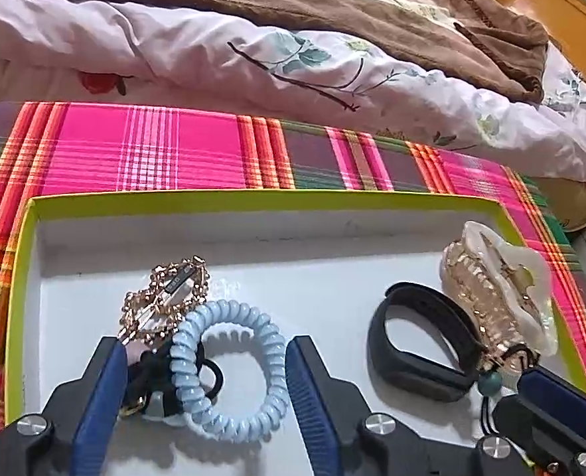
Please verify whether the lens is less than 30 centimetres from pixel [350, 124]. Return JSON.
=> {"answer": false}
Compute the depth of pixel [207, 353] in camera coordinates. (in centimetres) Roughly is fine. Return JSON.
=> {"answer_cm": 16}
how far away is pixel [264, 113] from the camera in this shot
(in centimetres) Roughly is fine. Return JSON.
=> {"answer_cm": 52}
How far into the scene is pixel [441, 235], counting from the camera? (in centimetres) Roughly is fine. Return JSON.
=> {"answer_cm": 25}
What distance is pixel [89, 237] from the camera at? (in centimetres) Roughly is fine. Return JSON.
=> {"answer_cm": 16}
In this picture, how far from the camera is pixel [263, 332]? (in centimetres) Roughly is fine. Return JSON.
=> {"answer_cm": 16}
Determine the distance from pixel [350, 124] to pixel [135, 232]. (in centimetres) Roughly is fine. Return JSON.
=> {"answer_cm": 44}
